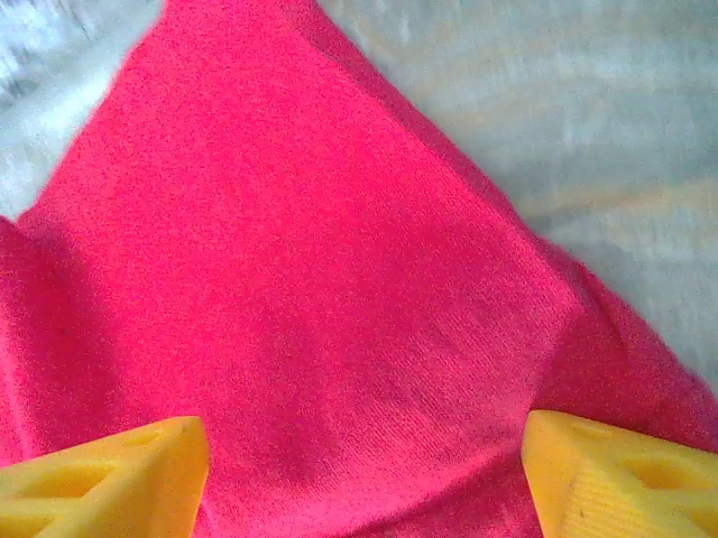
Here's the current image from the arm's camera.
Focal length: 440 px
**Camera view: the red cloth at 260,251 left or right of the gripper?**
left

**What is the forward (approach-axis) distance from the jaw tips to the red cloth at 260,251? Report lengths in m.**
about 0.045 m

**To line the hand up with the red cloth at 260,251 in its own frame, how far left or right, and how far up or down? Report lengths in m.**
left: 0.029 m, up: 0.023 m

